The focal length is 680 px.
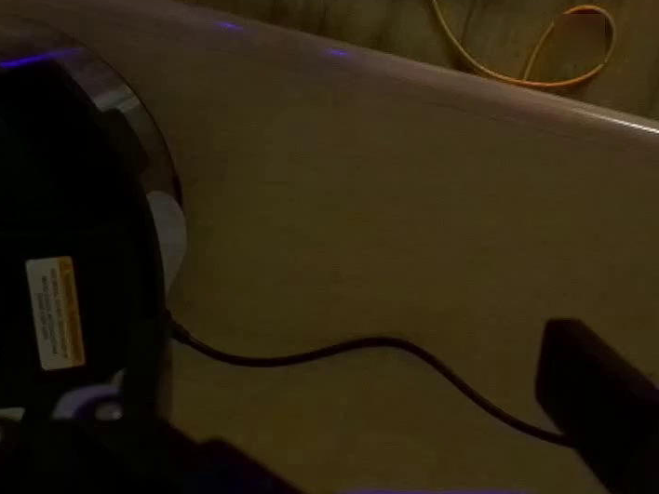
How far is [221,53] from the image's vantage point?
1.689ft

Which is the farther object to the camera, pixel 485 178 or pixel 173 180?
pixel 485 178

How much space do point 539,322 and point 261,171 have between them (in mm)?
259

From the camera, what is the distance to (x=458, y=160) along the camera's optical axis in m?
0.549

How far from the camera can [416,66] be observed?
538 mm

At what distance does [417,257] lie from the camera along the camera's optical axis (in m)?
0.569

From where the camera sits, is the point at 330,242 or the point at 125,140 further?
the point at 330,242

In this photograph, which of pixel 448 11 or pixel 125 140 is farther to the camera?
pixel 448 11

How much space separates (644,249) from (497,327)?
0.124m

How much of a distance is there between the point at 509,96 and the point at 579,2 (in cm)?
87.0

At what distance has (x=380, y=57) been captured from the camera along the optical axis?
1.753 ft

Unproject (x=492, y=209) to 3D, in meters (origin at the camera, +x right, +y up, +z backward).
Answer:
(0.125, 0.028, -0.561)

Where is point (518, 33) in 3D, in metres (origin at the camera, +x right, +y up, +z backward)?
(0.332, 0.381, -1.307)

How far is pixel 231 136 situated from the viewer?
533 mm

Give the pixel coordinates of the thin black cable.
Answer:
(377,342)

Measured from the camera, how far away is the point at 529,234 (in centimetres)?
56.7

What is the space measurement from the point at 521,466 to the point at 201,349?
30.1 cm

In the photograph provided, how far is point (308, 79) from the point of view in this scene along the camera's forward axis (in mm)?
525
